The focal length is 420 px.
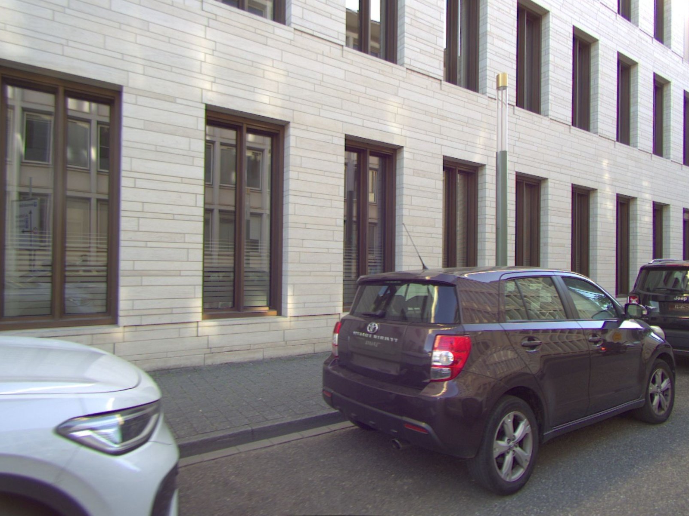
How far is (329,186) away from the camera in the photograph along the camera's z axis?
722 cm

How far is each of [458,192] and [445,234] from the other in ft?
4.20

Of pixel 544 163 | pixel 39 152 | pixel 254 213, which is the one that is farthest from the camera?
pixel 544 163

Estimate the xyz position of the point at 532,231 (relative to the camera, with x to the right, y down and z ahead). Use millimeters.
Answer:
(4841, -650, 10950)

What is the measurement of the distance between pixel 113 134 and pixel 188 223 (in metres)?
1.45

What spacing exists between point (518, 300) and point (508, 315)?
1.28 ft

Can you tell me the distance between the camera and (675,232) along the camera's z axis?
15.2 metres

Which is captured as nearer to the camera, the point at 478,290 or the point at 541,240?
the point at 478,290

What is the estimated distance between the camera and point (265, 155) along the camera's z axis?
7187 mm

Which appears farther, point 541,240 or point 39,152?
point 541,240

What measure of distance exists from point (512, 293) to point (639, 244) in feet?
43.2

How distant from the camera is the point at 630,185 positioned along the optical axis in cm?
1335

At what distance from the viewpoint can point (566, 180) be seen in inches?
444

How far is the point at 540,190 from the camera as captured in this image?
10.8 meters

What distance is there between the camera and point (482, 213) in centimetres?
948

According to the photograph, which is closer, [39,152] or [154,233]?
[154,233]

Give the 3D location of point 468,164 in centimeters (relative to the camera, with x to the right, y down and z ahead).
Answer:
(277, -200, 952)

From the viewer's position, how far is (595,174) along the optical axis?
12.2 meters

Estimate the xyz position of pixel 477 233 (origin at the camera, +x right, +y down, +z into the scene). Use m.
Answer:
(2.98, -0.53, 9.52)

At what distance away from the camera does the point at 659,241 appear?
48.9 ft

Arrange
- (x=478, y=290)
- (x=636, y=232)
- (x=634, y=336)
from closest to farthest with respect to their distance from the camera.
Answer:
1. (x=478, y=290)
2. (x=634, y=336)
3. (x=636, y=232)

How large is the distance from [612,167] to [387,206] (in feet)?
28.1

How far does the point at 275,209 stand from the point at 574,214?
9.60 m
